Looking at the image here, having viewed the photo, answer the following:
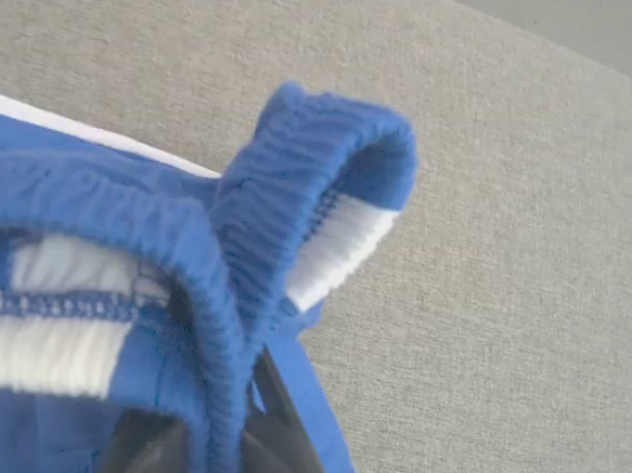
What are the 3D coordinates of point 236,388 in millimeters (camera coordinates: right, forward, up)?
(-11, 77, -22)

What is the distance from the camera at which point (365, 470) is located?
21.6cm

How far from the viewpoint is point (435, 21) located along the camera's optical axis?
0.999ft

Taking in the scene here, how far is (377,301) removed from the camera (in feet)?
0.780

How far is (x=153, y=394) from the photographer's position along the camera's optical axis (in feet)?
0.241

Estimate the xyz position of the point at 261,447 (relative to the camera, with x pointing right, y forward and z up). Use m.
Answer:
(-0.007, 0.073, -0.029)

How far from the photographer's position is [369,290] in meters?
0.237

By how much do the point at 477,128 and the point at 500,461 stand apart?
0.156 meters

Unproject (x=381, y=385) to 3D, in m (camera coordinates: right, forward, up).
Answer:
(0.026, 0.229, -0.062)

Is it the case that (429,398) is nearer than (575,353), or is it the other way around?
(429,398)

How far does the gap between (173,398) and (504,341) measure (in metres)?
0.216

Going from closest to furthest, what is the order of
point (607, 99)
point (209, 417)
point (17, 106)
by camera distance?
point (209, 417), point (17, 106), point (607, 99)

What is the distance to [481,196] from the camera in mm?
280

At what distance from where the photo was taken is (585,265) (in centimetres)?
30.0

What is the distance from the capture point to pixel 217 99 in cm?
23.0

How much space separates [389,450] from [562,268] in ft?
0.429

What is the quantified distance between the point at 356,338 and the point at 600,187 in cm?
17.0

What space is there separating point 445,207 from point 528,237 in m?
0.048

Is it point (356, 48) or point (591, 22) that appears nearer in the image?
point (356, 48)

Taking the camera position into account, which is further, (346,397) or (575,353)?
(575,353)

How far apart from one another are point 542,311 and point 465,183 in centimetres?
7.0

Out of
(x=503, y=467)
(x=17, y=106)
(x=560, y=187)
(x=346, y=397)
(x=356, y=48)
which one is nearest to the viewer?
(x=17, y=106)

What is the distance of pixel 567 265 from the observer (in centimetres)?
29.4
